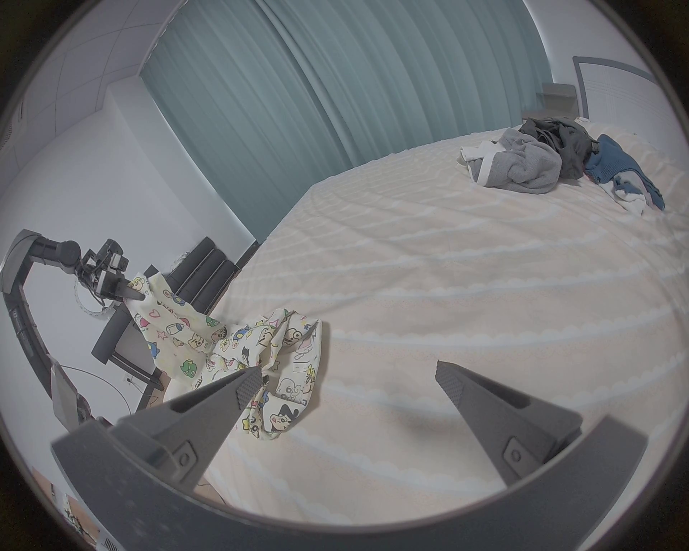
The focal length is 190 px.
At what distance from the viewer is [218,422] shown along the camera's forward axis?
50 millimetres

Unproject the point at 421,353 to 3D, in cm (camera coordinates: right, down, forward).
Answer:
(9.4, 9.4, 20.6)

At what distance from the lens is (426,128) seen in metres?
1.020

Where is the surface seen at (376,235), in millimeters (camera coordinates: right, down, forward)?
(75, -93, 425)

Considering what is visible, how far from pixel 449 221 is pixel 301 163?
5.133 feet

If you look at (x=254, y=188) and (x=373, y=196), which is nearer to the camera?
(x=373, y=196)

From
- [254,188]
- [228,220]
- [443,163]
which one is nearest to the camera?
[443,163]

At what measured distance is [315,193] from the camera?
41.47 inches

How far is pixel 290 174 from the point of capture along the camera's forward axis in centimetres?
159.3

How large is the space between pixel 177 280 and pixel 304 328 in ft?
6.376

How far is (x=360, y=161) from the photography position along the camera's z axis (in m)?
1.320

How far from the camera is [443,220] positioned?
35.0 centimetres

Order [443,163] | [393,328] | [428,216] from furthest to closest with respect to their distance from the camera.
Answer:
[443,163] > [428,216] > [393,328]

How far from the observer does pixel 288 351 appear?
28.7 centimetres

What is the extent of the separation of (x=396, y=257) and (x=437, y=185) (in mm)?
299

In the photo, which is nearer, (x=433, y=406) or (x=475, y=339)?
(x=433, y=406)

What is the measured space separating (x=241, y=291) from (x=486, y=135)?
129.1 centimetres

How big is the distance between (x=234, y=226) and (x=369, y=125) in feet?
6.260

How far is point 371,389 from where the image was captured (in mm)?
201

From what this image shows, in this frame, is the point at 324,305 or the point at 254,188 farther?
the point at 254,188

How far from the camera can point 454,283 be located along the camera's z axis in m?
0.248

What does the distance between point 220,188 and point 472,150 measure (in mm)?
2412

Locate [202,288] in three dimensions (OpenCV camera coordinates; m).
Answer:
(-1.485, 0.133, 1.647)
